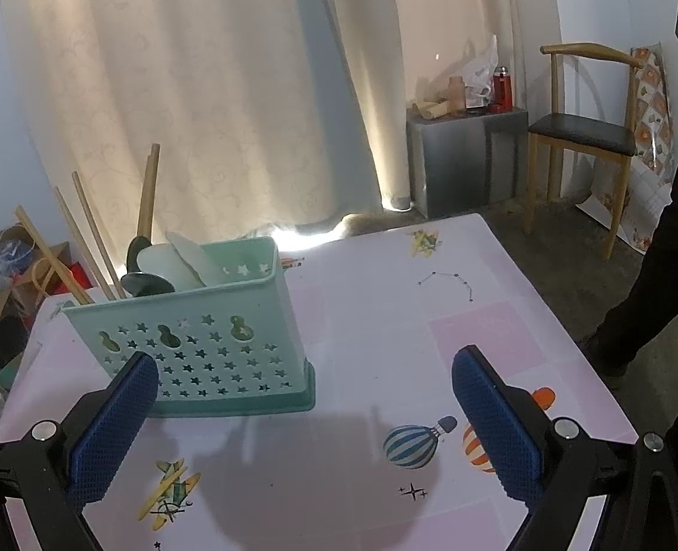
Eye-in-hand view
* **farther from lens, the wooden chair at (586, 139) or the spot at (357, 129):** spot at (357, 129)
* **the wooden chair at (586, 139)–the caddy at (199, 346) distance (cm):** 120.0
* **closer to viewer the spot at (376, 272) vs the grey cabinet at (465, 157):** spot at (376, 272)
